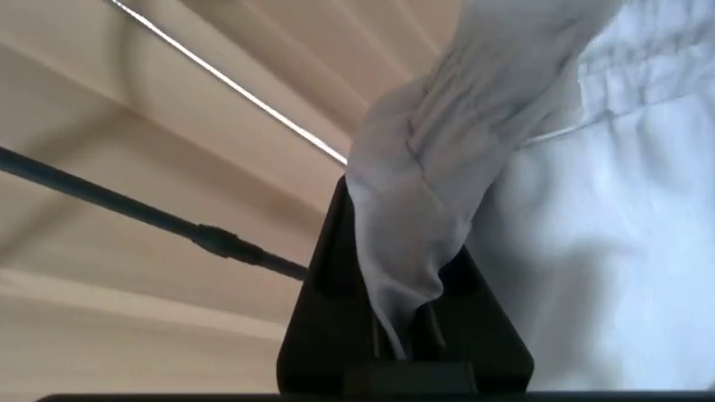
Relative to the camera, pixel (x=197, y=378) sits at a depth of 85.3 centimetres.
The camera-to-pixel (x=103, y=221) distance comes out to 56.4 centimetres.
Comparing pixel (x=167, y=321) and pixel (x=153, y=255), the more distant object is pixel (x=167, y=321).
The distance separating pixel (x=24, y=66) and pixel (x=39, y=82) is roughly 2.0 centimetres.
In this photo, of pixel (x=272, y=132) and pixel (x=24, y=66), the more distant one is pixel (x=272, y=132).
